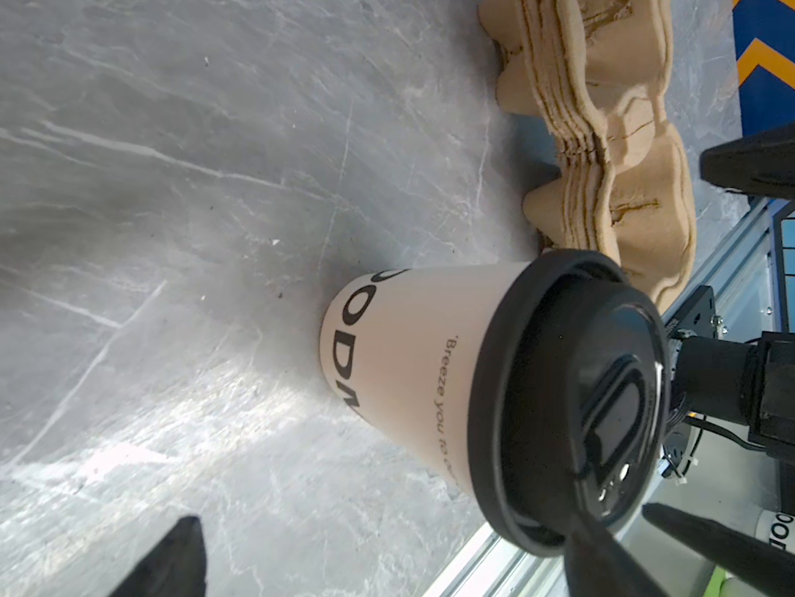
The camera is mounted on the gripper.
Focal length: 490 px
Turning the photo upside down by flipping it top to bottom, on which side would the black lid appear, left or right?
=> Right.
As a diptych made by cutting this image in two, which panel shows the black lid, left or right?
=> Right.
